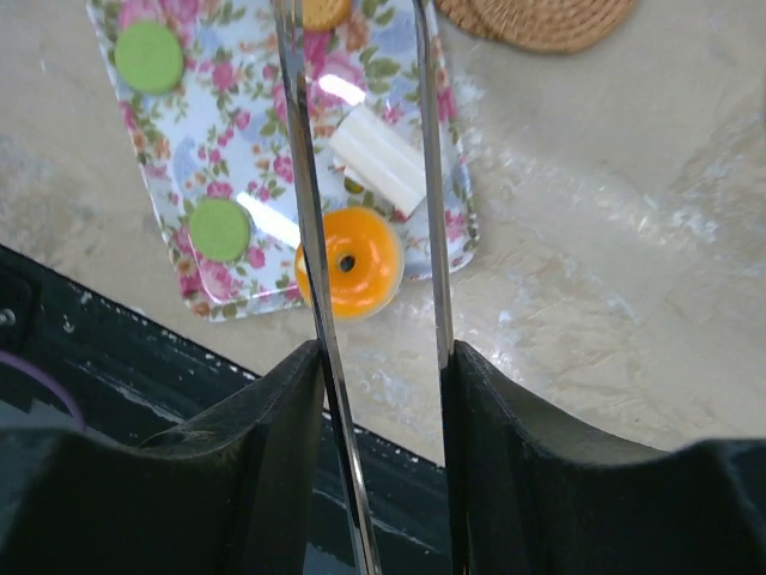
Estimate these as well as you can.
<question>sideways move needed to align with the orange donut? A rough figure will do.</question>
<answer>15 mm left</answer>
<question>Relative to my gripper, is the floral tray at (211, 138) on the left or the right?</question>
<answer>left</answer>
<question>What is the depth gap between the gripper fingertips and the floral tray, along the approach direction only? A rough figure will do.</question>
<answer>approximately 202 mm</answer>
<question>How far off is the orange donut from whoever took this picture? A rough figure will do.</question>
<answer>approximately 279 mm</answer>
